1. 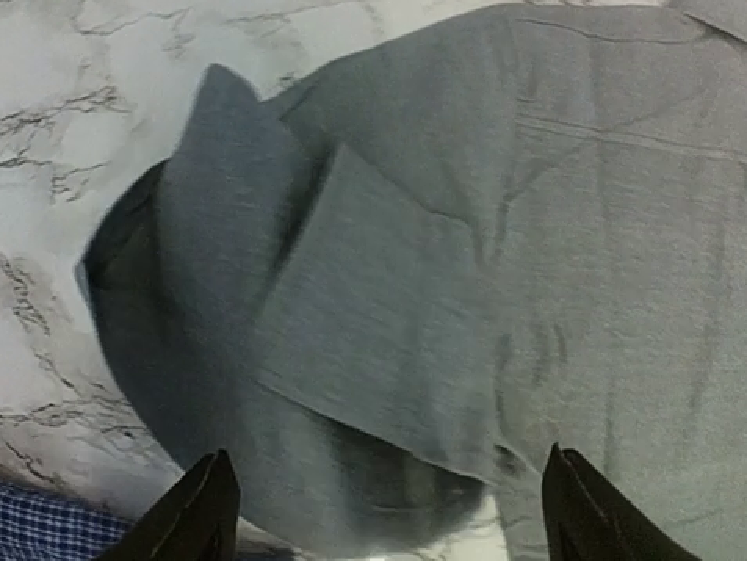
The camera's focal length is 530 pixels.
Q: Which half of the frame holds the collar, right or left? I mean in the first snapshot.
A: right
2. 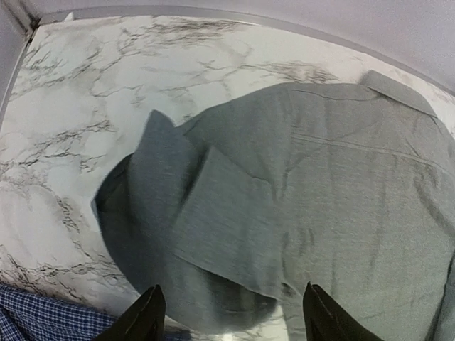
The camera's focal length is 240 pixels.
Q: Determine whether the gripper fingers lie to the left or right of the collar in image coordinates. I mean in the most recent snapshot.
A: left
